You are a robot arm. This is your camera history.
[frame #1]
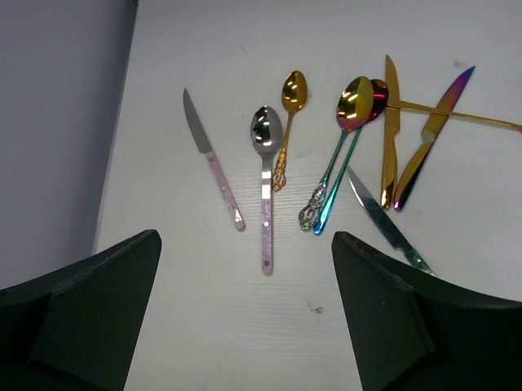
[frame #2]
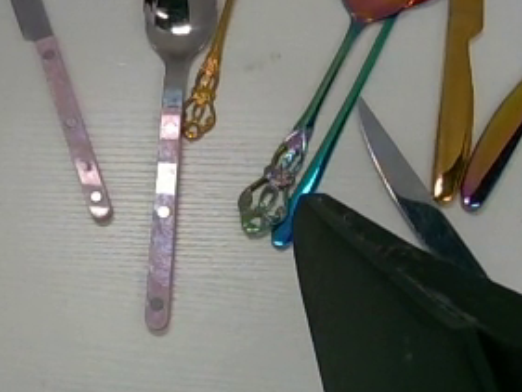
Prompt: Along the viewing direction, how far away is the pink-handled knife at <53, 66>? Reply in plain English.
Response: It's about 397 mm away.

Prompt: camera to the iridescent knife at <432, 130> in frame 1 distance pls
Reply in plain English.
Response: Somewhere near 378 mm.

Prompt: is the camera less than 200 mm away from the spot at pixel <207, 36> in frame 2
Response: nope

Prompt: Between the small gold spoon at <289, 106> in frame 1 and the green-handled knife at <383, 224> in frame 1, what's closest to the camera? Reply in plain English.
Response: Should be the green-handled knife.

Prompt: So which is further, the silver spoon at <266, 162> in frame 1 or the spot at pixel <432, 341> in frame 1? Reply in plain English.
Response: The farther one is the silver spoon at <266, 162> in frame 1.

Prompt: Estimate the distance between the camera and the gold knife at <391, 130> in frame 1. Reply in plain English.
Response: Somewhere near 388 mm.

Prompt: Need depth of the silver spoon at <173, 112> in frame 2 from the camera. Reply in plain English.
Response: It's about 389 mm away.

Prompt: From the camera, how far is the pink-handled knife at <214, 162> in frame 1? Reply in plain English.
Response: Its depth is about 421 mm.

